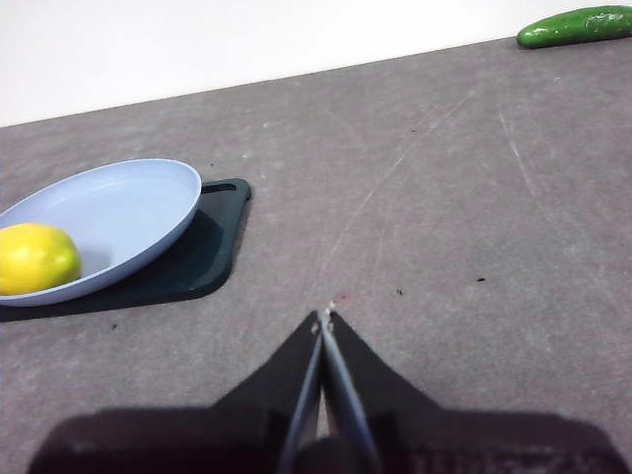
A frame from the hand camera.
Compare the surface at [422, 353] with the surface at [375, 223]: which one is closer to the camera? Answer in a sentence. The surface at [422, 353] is closer to the camera.
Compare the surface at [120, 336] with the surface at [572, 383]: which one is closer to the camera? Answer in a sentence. The surface at [572, 383] is closer to the camera.
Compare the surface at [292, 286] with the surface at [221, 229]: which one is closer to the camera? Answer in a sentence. The surface at [292, 286] is closer to the camera.
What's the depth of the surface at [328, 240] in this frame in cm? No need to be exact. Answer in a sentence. That's 35 cm.
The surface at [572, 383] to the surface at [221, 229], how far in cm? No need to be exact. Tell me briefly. ~27 cm
